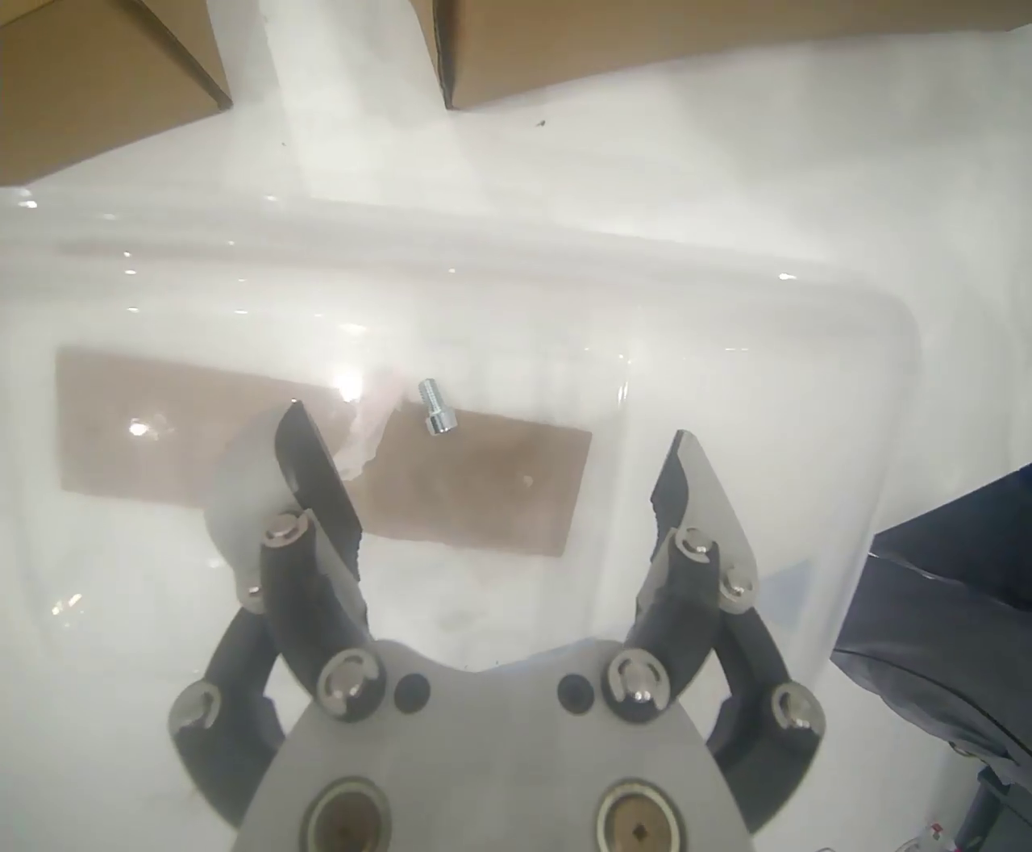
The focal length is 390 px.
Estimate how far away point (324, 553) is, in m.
0.08
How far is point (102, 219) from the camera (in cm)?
13.2
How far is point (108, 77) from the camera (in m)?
0.09
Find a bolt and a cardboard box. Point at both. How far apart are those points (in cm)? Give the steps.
Bolt: pixel (442, 421), depth ~ 15.7 cm
Cardboard box: pixel (126, 52), depth ~ 8.8 cm
Gap across the image ~ 12.5 cm
Depth gap = 15.7 - 8.8 = 6.9 cm
Total distance = sqrt(gap across the image**2 + depth gap**2) = sqrt(12.5**2 + 6.9**2) = 14.3 cm
